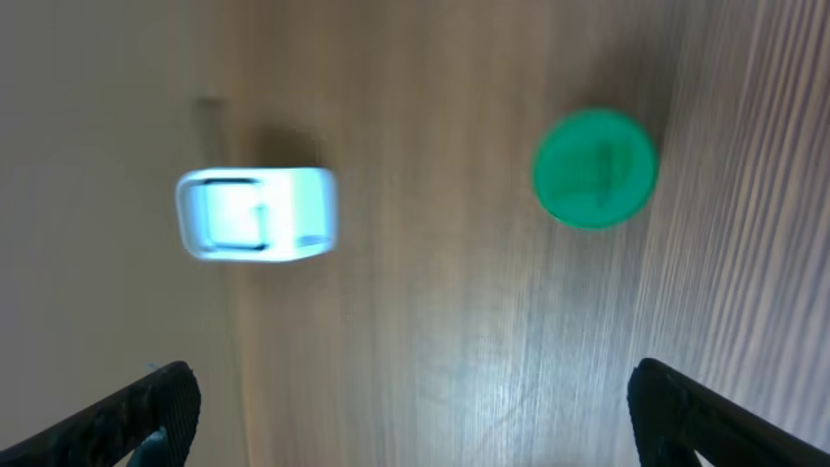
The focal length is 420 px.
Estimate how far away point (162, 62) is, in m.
0.45
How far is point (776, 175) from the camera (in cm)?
26.3
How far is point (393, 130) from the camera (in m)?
0.40
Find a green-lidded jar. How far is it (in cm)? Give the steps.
Location: (594, 164)
Edge pixels: (533, 168), (656, 168)
Size in the image = 656 - 533 = 123 px
True size ≈ 6.5 cm
Depth = focal length × true size / size in the image = 420 × 6.5 / 123 = 22.2 cm
